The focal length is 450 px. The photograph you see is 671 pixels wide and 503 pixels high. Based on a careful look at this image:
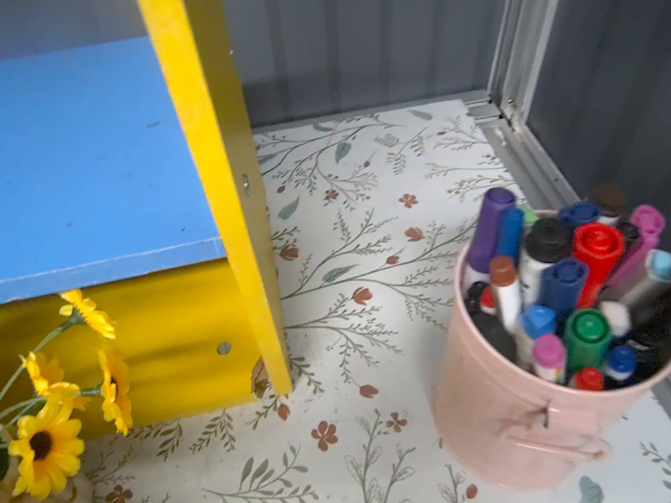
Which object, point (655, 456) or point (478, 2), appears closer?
point (655, 456)

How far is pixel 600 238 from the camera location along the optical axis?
0.168 meters

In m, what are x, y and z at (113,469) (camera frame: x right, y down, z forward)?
(-0.138, 0.127, 0.272)

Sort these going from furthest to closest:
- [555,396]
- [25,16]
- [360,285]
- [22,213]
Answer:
[25,16], [360,285], [22,213], [555,396]

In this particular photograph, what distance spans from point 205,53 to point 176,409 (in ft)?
0.707

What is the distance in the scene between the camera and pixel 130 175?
8.84 inches

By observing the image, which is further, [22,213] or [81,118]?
[81,118]

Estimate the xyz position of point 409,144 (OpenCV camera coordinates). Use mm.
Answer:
(74, -100, 465)

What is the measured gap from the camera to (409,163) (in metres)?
0.446

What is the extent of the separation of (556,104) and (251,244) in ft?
1.338

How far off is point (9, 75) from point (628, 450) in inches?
17.44

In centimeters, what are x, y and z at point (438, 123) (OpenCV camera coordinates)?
(10.8, -12.5, 48.4)

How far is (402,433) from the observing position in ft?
0.904

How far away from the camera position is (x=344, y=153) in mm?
462

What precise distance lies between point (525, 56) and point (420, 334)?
33.8 cm

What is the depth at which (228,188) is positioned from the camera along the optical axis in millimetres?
176

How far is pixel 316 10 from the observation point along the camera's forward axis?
1.554 feet

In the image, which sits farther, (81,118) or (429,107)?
(429,107)

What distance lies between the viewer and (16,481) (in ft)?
0.589

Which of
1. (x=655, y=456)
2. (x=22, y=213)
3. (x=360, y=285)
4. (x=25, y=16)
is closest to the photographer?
(x=22, y=213)

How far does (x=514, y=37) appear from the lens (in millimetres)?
496

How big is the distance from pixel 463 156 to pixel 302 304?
0.219 m

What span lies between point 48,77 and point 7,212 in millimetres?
123
